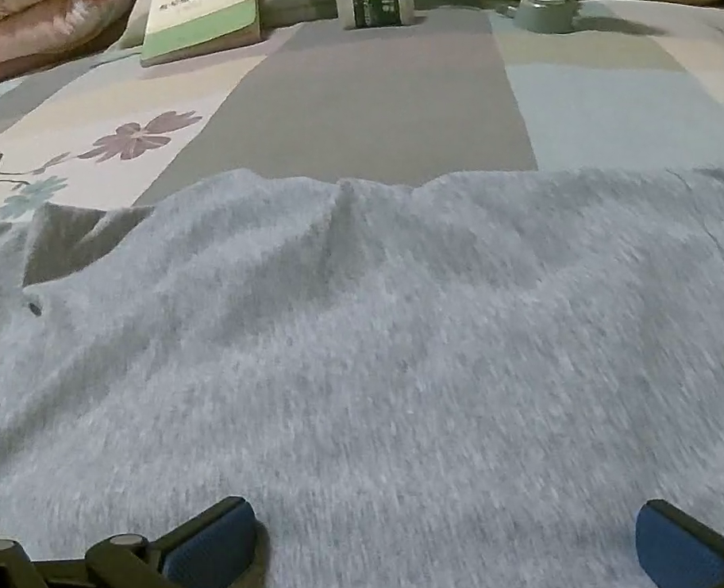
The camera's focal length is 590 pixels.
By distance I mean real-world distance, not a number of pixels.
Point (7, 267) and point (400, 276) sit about 9 in from each other.
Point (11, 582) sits 3 in from the camera.
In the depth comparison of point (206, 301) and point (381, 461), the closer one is point (381, 461).
